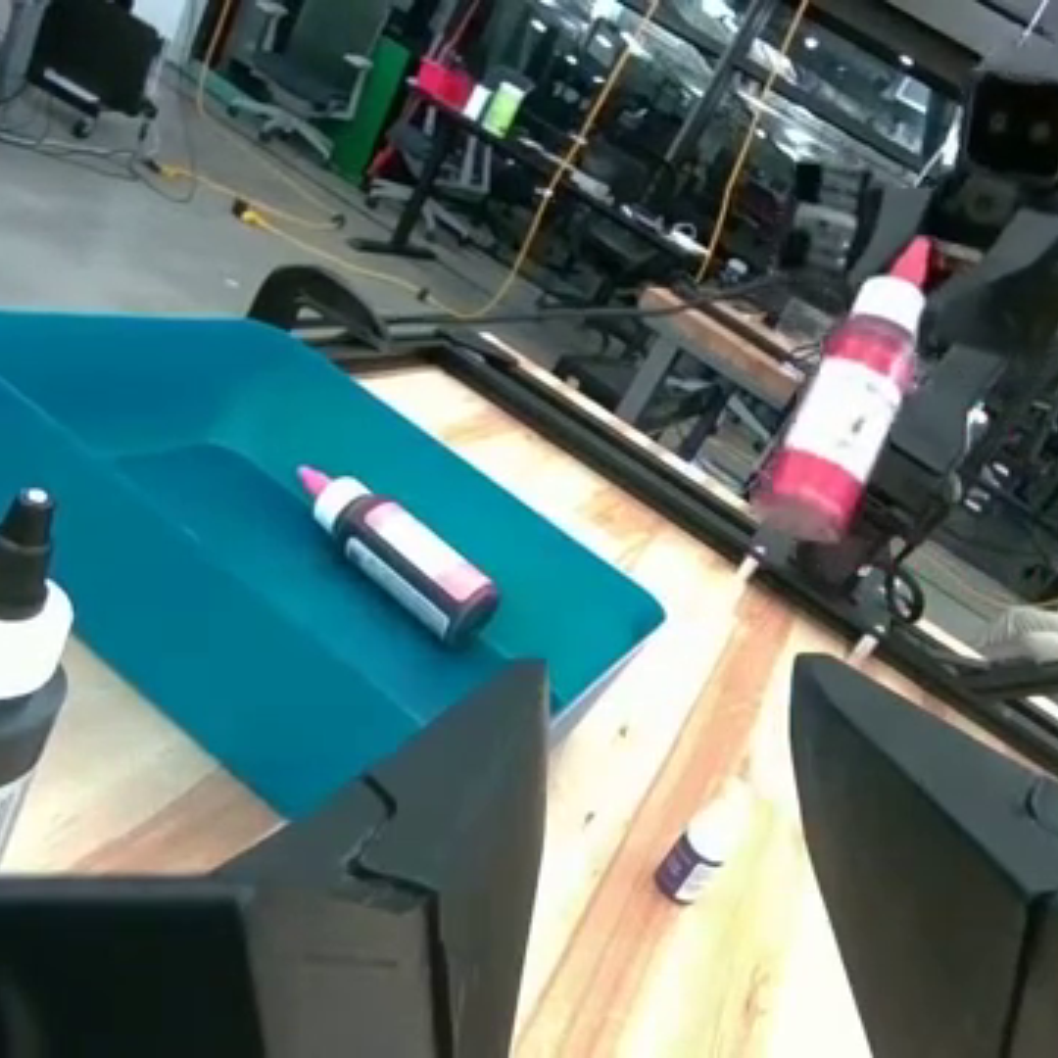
Query: Estimate the camera's range to the black cap. (in inches) No need to be exact. Answer in JSON.
Result: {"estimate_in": 7}
Query: Is the pink bottle at column 398, row 553 small enough across to fit a 0.6 inches opening? Answer in JSON.
Result: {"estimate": false}
